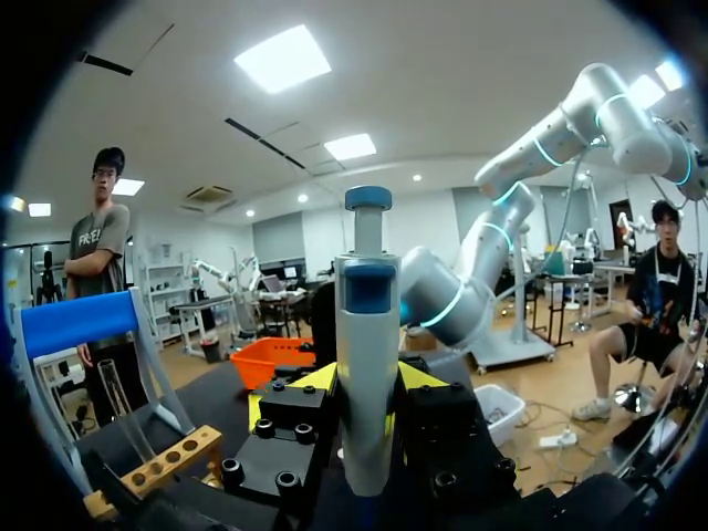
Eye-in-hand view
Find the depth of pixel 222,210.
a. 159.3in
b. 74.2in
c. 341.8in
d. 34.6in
a
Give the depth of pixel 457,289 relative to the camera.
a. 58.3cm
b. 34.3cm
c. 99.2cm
b
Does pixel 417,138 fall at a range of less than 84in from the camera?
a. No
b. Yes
a
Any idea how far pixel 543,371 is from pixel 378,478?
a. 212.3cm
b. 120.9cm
a
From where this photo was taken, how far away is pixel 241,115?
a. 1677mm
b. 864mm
a
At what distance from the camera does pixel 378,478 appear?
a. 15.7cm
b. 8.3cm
b
